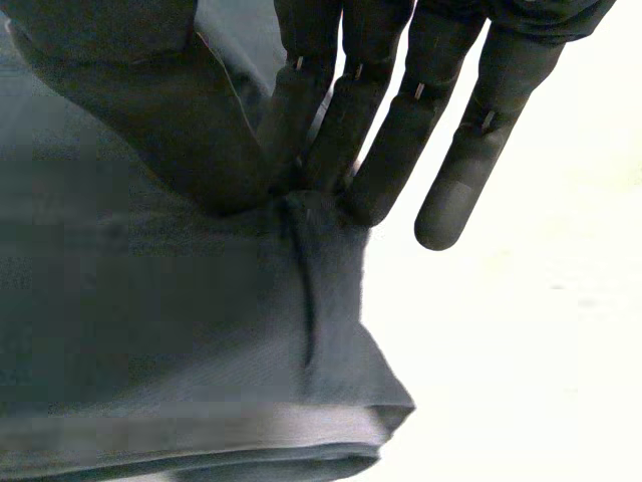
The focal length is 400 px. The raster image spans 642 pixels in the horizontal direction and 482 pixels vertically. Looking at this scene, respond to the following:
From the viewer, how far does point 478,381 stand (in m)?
0.496

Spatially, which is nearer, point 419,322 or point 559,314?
point 419,322

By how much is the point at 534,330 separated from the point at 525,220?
158mm

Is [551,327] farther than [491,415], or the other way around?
[551,327]

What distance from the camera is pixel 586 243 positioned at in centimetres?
53.1

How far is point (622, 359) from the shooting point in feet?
1.624

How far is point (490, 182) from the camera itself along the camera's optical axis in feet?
1.987

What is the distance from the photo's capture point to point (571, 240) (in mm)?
541

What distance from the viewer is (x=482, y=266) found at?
1.961 feet

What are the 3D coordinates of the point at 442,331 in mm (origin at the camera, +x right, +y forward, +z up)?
(165, 518, -124)

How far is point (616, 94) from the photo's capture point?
0.536 m

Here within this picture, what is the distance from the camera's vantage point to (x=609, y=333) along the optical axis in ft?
1.657

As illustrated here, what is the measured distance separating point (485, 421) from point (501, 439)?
0.029 m

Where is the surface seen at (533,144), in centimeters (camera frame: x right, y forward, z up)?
(32.0, 58.3, 13.9)

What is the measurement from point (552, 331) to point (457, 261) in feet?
0.522

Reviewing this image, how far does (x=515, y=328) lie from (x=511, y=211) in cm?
17.1

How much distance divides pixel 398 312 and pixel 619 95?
17.32 inches

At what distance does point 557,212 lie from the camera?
555mm

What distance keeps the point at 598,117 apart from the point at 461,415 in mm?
451

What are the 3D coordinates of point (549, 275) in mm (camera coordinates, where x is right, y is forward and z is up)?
(324, 550, -53)

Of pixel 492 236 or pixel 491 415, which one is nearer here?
pixel 491 415
